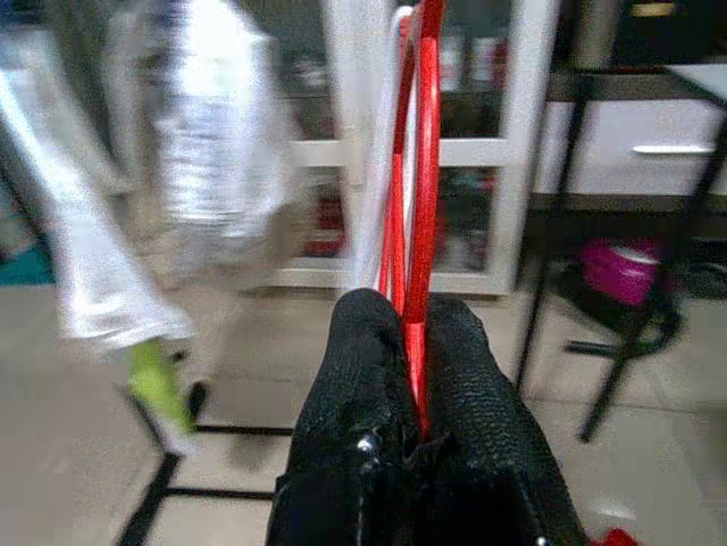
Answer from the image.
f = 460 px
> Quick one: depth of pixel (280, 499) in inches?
2.4
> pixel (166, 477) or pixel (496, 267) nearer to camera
pixel (166, 477)
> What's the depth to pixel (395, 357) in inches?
2.8
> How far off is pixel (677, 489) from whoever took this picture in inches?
32.6
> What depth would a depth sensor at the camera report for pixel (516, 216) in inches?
41.8
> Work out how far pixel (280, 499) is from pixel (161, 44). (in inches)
21.3
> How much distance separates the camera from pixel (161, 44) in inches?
19.1
